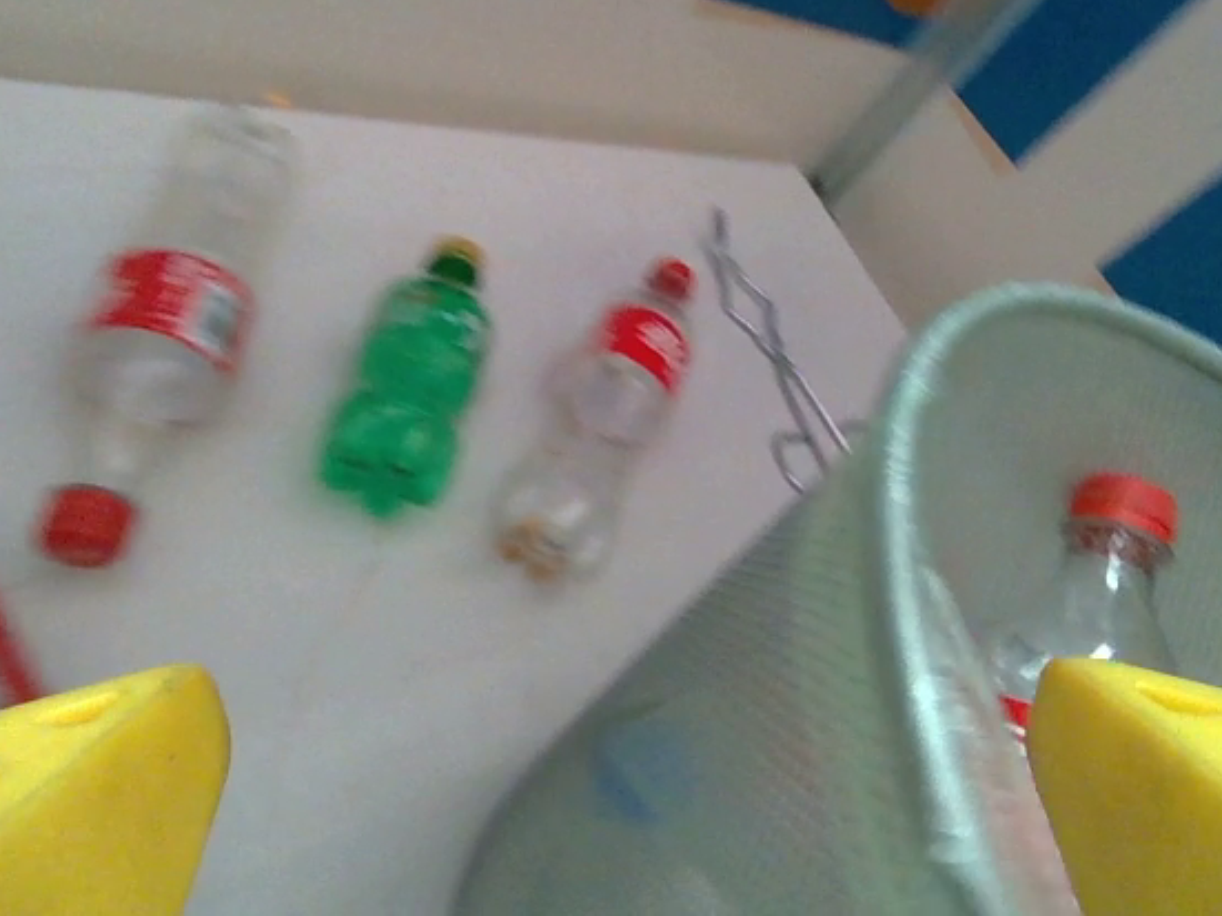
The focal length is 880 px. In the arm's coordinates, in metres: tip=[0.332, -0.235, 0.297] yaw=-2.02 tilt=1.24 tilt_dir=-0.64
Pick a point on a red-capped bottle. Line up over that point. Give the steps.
Red-capped bottle: at (1094, 611)
Spot straight below the gripper: below the picture
Gap right in the picture ≈ 0.195 m
Gap up in the picture ≈ 0.088 m
Picture right, in the arm's axes = (cos(yaw), sin(yaw)) = (cos(-2.02), sin(-2.02)) = (-0.434, -0.901)
Picture up, in the arm's axes = (-sin(yaw), cos(yaw)) = (0.901, -0.434)
Move = gap right * picture right + gap up * picture up = 0.195 * (-0.434, -0.901) + 0.088 * (0.901, -0.434) = (-0.005, -0.214) m
Target = tip + move = (0.332, -0.235) + (-0.005, -0.214) = (0.327, -0.449) m
Distance to move = sqrt((-0.005)^2 + (-0.214)^2) = 0.214 m
Lined up to begin with (within 0.02 m)? 0.214 >= 0.02, so no
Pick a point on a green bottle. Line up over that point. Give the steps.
Green bottle: at (391, 444)
Spot straight below the gripper: below the picture
Gap right in the picture ≈ 0.010 m
Gap up in the picture ≈ 0.195 m
Picture right, in the arm's axes = (cos(yaw), sin(yaw)) = (cos(-2.02), sin(-2.02)) = (-0.434, -0.901)
Picture up, in the arm's axes = (-sin(yaw), cos(yaw)) = (0.901, -0.434)
Move = gap right * picture right + gap up * picture up = 0.010 * (-0.434, -0.901) + 0.195 * (0.901, -0.434) = (0.171, -0.094) m
Target = tip + move = (0.332, -0.235) + (0.171, -0.094) = (0.503, -0.329) m
Distance to move = sqrt(0.171^2 + (-0.094)^2) = 0.195 m
Lined up to begin with (within 0.02 m)? 0.195 >= 0.02, so no
